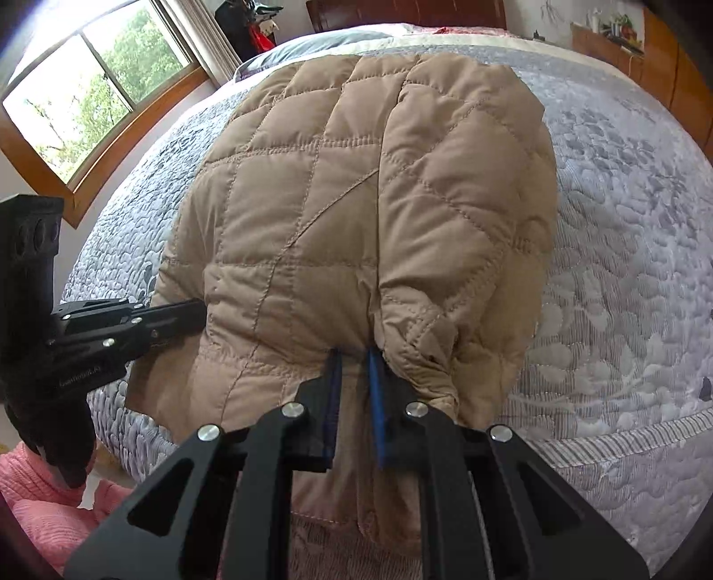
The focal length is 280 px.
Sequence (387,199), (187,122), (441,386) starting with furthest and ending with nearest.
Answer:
(187,122) → (387,199) → (441,386)

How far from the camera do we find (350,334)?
12.3 cm

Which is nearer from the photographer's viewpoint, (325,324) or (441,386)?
(441,386)

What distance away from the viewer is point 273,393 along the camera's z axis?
0.124 m

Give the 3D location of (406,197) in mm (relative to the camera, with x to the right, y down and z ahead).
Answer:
(22, -42, 114)

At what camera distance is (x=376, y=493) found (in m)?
0.089

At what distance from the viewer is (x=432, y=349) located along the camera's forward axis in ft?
0.321

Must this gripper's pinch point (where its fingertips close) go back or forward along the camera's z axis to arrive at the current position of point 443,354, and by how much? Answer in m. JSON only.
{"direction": "back", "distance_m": 0.029}

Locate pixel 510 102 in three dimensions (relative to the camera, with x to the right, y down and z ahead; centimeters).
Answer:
(8.6, -10.6, 10.7)

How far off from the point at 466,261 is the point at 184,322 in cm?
15.7

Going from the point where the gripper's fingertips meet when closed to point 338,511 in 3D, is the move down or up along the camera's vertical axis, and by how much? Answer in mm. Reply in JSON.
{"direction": "down", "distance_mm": 61}

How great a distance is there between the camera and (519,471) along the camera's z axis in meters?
0.052

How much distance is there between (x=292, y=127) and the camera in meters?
0.142

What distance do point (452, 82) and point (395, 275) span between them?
0.399 ft

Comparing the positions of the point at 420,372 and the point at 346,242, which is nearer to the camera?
the point at 420,372

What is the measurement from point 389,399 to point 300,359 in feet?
0.196

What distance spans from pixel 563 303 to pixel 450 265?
94 mm

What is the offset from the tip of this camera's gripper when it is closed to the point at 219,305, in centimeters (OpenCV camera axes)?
(-7.9, -2.9, 1.1)

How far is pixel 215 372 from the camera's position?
0.456 ft

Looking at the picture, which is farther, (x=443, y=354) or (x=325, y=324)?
(x=325, y=324)

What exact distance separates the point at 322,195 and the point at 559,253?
0.506 feet

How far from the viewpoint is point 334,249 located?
0.125m

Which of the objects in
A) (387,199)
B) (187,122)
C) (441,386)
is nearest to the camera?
(441,386)

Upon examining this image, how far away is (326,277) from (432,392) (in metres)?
0.068

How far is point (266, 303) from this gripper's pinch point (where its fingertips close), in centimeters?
5.6

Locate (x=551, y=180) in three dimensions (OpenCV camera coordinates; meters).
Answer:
(0.117, -0.068, 0.125)

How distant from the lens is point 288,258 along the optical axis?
0.421 ft
